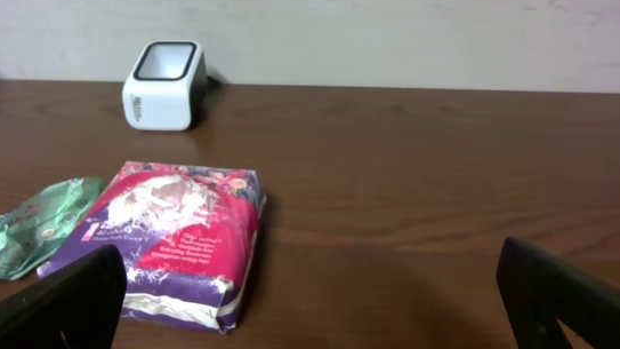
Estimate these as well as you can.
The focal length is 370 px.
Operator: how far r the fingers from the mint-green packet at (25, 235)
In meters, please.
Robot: 0.297
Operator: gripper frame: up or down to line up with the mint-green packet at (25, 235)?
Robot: down
